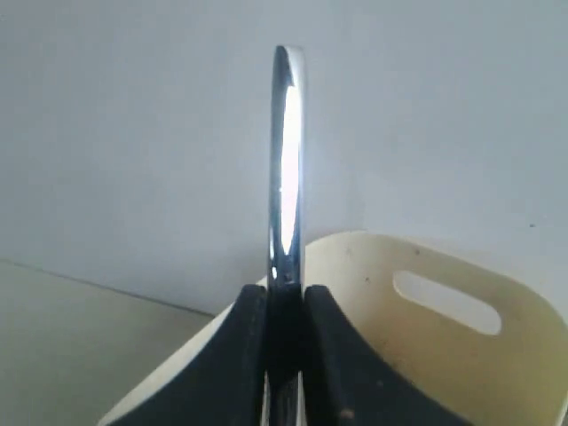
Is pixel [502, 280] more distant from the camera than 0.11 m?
Yes
